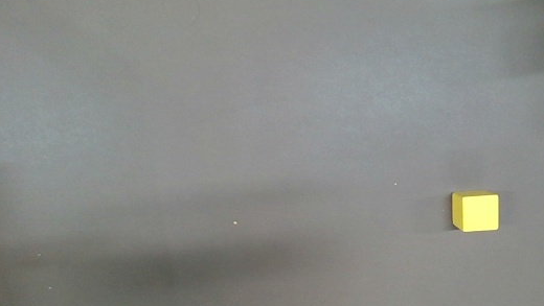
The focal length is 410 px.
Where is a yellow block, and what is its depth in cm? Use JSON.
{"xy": [474, 208], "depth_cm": 55.5}
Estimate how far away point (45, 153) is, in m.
0.600
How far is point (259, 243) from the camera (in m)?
0.617
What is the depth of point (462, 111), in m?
0.583
